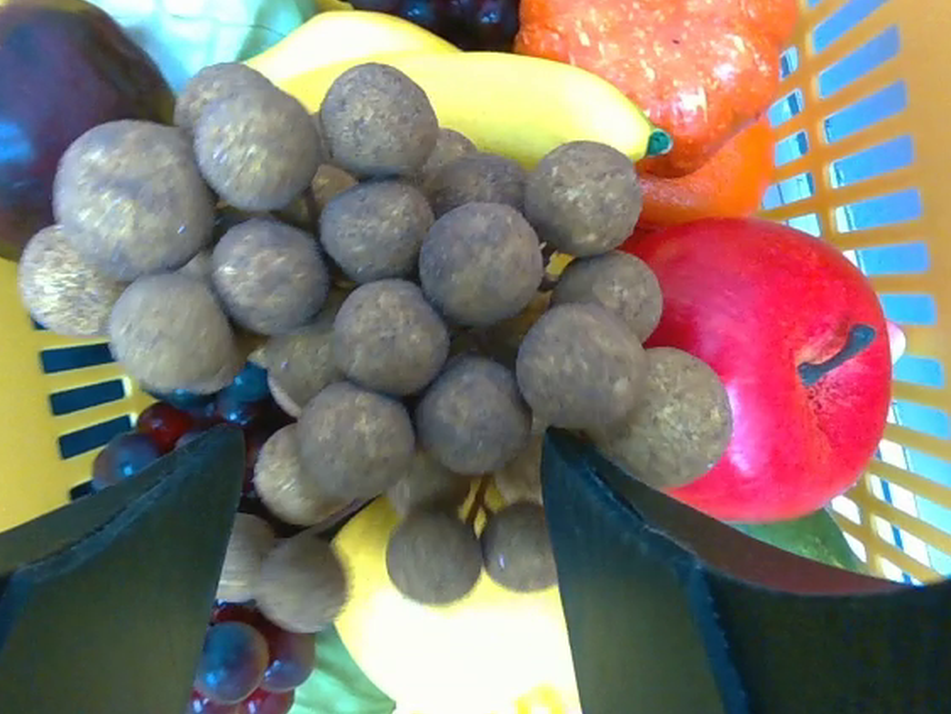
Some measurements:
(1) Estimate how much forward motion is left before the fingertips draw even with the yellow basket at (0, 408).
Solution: 0.04m.
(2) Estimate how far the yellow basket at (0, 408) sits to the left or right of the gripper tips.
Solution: Left: 0.12m.
